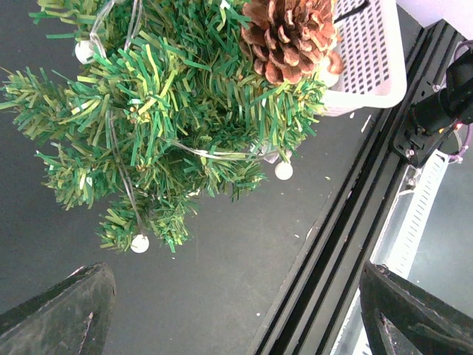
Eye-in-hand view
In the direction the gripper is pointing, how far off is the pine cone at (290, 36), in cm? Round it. The pine cone at (290, 36): 6 centimetres.
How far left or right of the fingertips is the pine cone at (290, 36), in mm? 20 millimetres to the right, more or less.
